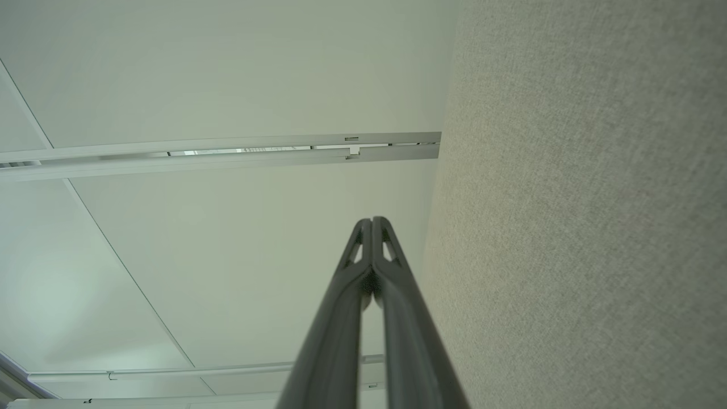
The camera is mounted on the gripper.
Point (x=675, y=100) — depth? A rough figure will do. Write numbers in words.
Eleven centimetres.
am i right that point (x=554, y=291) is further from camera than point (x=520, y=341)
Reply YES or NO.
NO.
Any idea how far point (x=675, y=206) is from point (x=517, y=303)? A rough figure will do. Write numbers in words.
Thirteen centimetres.
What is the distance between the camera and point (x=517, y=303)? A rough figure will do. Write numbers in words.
Twenty-two centimetres.
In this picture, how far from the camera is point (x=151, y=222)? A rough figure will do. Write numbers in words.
Seventy-three centimetres.
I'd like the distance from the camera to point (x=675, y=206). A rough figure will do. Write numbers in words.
Eleven centimetres.
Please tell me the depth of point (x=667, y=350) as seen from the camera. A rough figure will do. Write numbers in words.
Eleven centimetres.
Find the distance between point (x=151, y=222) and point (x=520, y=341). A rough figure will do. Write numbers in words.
Eighty-six centimetres.
